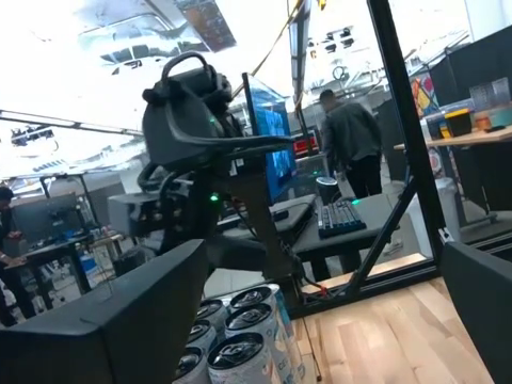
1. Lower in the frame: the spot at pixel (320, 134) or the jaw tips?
the jaw tips
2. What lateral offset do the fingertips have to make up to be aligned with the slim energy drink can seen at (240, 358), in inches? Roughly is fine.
left 2
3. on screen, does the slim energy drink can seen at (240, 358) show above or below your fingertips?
below
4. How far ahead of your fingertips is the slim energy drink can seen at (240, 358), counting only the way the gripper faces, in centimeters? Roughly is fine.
14
